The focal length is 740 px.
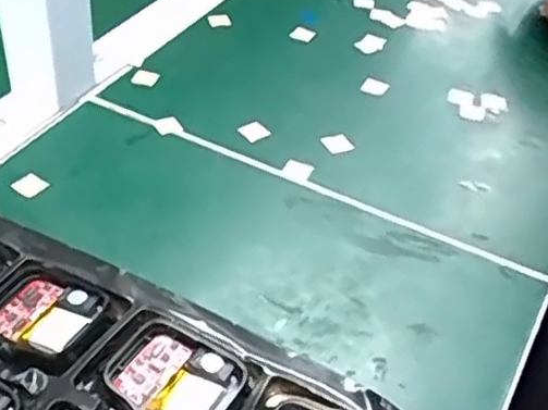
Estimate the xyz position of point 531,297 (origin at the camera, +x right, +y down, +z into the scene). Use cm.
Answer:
(12.8, 4.7, 38.6)

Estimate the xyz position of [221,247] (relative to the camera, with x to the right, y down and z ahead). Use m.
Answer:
(-0.028, 0.022, 0.388)

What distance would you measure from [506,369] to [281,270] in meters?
0.116

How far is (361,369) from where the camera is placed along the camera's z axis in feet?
1.114

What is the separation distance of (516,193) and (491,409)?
0.162 metres

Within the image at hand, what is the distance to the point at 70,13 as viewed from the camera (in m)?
0.439

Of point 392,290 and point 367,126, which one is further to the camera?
point 367,126

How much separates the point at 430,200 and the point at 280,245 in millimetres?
95

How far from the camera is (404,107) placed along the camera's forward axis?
1.682 ft

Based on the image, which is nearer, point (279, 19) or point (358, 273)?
point (358, 273)

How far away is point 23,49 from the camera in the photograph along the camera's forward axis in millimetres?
444

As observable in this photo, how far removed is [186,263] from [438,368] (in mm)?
132

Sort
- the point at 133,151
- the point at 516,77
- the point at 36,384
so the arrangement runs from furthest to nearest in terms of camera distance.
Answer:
the point at 516,77, the point at 133,151, the point at 36,384

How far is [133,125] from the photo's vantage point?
463mm

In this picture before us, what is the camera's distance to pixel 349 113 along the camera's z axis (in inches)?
19.43

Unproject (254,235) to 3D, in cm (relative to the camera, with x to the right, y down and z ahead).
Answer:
(-1.1, 1.7, 40.0)

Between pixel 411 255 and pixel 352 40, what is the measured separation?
0.226 metres

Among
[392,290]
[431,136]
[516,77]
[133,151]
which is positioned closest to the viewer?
[392,290]

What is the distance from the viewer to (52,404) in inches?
9.20

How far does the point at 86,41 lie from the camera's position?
462 millimetres

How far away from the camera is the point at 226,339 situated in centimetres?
26.0

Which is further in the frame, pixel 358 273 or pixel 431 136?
pixel 431 136

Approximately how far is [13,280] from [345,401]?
13.4 cm
